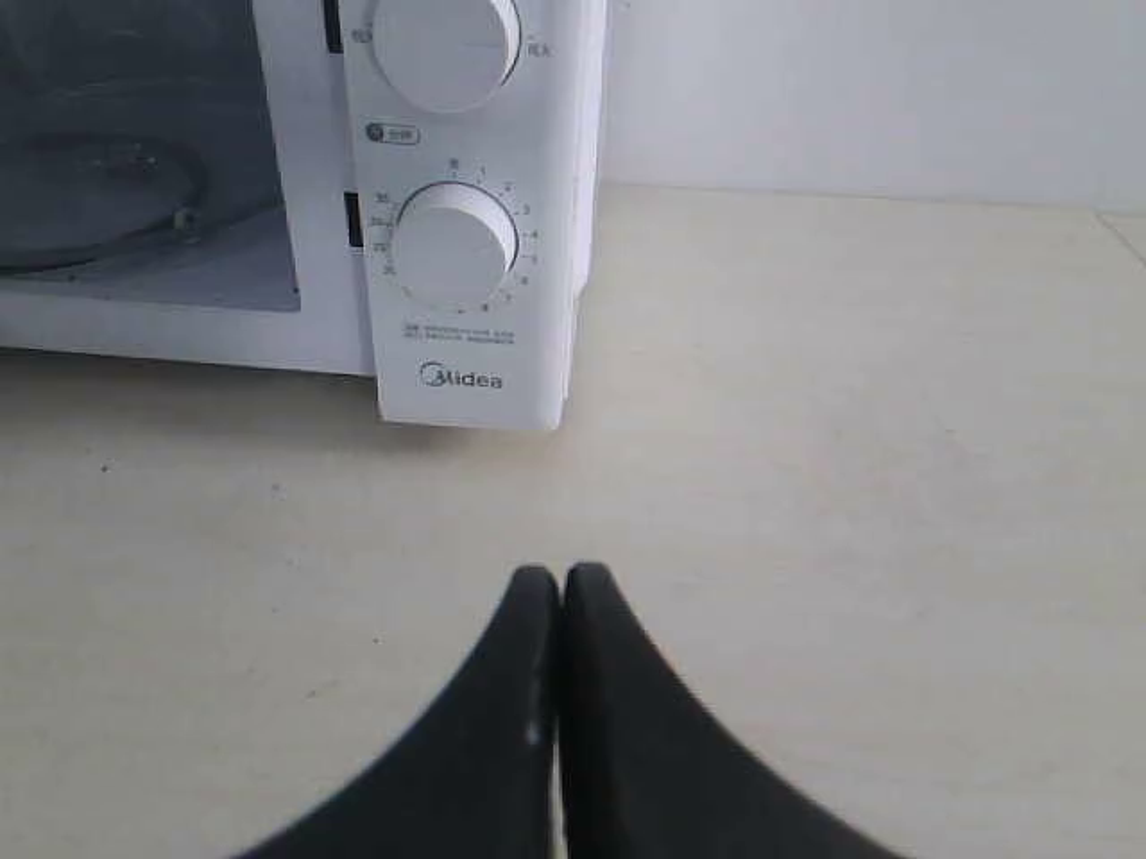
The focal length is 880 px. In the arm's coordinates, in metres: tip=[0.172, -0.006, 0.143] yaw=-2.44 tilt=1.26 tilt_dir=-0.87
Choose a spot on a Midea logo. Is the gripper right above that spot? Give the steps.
Midea logo: at (461, 380)
Going straight down, the gripper lands: below the image
Gap right in the image: about -0.041 m
Gap up in the image: about 0.221 m
Image right, in the arm's axes = (cos(yaw), sin(yaw)) = (cos(-2.44), sin(-2.44)) = (-0.764, -0.645)
Image up, in the arm's axes = (-sin(yaw), cos(yaw)) = (0.645, -0.764)
Move = gap right * image right + gap up * image up = -0.041 * (-0.764, -0.645) + 0.221 * (0.645, -0.764) = (0.174, -0.142) m
New position = tip + move = (0.172, -0.006) + (0.174, -0.142) = (0.346, -0.148) m
Distance to move = sqrt(0.174^2 + (-0.142)^2) = 0.225 m
Lined up (within 0.02 m)? 0.225 >= 0.02, so no
